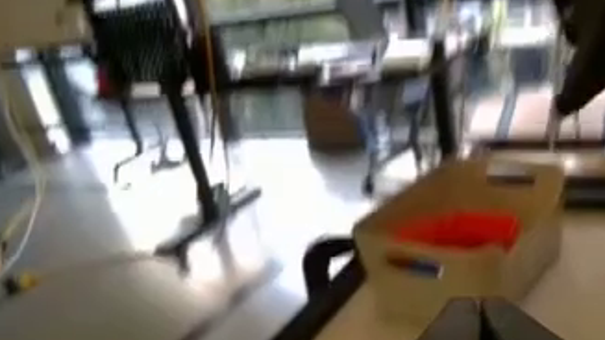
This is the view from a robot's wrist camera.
**Question:** what depth is the spot at pixel (263, 309) at
1) 113 cm
2) 233 cm
**Answer:** 2)

**Question:** From this vantage point, how far off is the spot at pixel (530, 259)?
1) 97 cm
2) 49 cm
**Answer:** 2)

**Question:** I need to know which of the spot at pixel (171, 326) and the spot at pixel (160, 218) is farther from the camera.
1) the spot at pixel (171, 326)
2) the spot at pixel (160, 218)
**Answer:** 2)

**Question:** Please compare the spot at pixel (206, 47) and the spot at pixel (522, 48) and say which is nearer to the camera.
1) the spot at pixel (206, 47)
2) the spot at pixel (522, 48)
**Answer:** 1)

**Question:** How far from the camera would you say the spot at pixel (150, 329) is?
1) 508 cm
2) 52 cm
3) 237 cm
4) 111 cm
**Answer:** 3)

**Question:** How far do you reckon the spot at pixel (206, 47) is from the spot at pixel (171, 326)?
1) 168 cm
2) 106 cm
**Answer:** 2)

